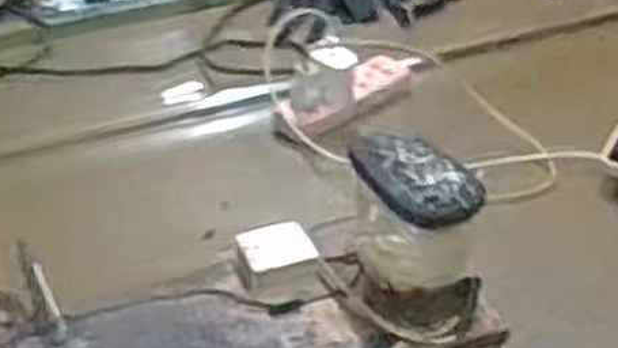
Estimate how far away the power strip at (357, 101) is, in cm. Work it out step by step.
Endpoints: (273, 117), (417, 70)
True size: about 14.6 cm
Size in the image = sqrt((417 - 273)^2 + (117 - 70)^2) = 151 px
Focal length: about 990 px
Distance from the camera = focal length * true size / size in the image = 990 * 14.6 / 151 = 95.7 cm
